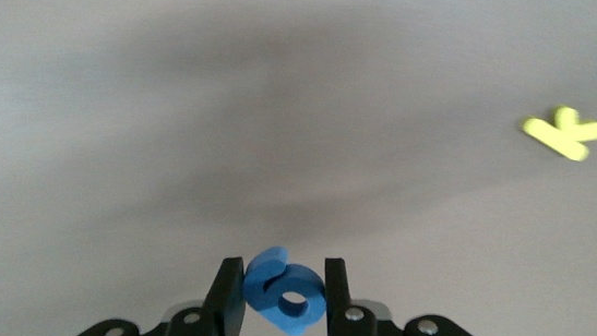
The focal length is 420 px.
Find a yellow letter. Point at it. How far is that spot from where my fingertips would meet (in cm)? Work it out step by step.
Where the fingertips would meet: at (283, 278), depth ≈ 16.4 cm
Yellow letter: at (568, 129), depth ≈ 20.4 cm
Ahead = object depth - fingertip depth = 20.4 - 16.4 = 4.0 cm
Right of the fingertips ≈ 13.6 cm
Down from the fingertips ≈ -5.8 cm
Distance = sqrt(ahead^2 + right^2 + down^2) = sqrt(4.0^2 + 13.6^2 + (-5.8)^2) = 15.3 cm
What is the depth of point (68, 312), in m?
0.25
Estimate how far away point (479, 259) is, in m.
0.23
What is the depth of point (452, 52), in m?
0.20
